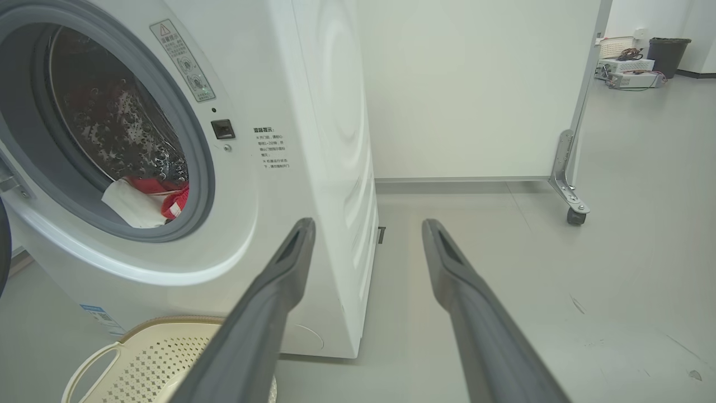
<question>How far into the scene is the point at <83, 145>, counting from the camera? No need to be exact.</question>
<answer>47 cm</answer>
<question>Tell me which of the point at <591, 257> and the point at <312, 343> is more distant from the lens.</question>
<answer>The point at <591, 257></answer>
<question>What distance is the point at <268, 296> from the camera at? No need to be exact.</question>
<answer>7 cm</answer>
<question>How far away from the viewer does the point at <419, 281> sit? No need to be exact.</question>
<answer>72 cm</answer>
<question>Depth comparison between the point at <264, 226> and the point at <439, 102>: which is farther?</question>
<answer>The point at <439, 102></answer>
